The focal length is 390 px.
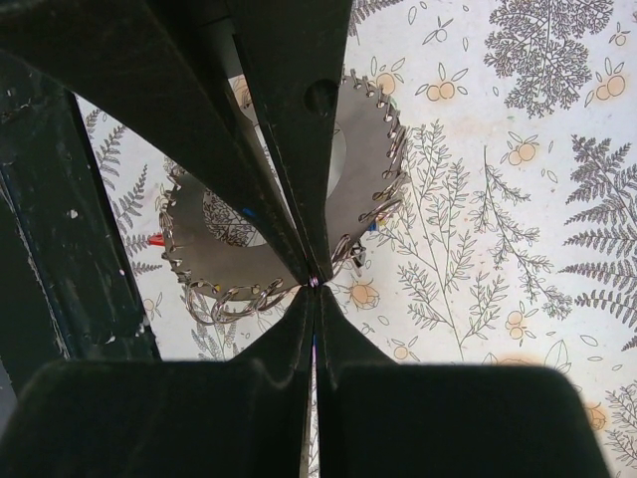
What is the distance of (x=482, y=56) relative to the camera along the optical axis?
22.8 cm

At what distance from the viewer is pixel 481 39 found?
227 mm

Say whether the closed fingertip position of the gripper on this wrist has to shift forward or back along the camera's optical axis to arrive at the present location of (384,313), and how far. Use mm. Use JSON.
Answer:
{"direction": "forward", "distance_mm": 110}

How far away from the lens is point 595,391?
255 mm

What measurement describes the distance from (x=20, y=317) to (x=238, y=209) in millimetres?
271

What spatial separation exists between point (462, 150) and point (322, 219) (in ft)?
0.509

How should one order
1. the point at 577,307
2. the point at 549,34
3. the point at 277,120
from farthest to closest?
the point at 577,307 → the point at 549,34 → the point at 277,120

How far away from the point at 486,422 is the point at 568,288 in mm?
260

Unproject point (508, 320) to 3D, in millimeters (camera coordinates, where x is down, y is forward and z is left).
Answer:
(50, 253, -123)

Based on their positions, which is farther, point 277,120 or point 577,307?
point 577,307

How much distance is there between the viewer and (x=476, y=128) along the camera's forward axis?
23.5cm

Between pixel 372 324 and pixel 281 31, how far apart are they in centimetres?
22.0

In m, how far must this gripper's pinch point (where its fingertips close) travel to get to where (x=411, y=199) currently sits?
0.123

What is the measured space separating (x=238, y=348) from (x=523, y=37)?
265mm

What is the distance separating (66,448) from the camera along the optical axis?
0.030m

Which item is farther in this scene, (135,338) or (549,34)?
(135,338)

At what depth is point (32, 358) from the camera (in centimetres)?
28.8

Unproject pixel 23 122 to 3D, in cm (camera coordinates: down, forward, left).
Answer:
(-8.2, 26.2, 20.1)

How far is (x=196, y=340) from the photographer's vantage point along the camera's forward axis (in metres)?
0.275

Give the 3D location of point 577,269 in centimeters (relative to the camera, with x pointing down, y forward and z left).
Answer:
(1.6, 24.3, -16.3)

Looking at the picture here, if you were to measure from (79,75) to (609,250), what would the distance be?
28.4 cm

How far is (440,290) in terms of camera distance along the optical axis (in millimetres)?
254

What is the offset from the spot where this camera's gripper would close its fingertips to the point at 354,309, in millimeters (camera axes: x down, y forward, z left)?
(25, 112, -25)

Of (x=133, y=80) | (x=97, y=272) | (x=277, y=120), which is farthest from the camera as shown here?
(x=97, y=272)

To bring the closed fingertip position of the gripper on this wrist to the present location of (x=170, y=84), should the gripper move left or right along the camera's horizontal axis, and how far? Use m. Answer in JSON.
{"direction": "left", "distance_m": 0.025}

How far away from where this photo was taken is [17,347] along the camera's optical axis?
28.7 cm

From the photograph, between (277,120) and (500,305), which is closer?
(277,120)
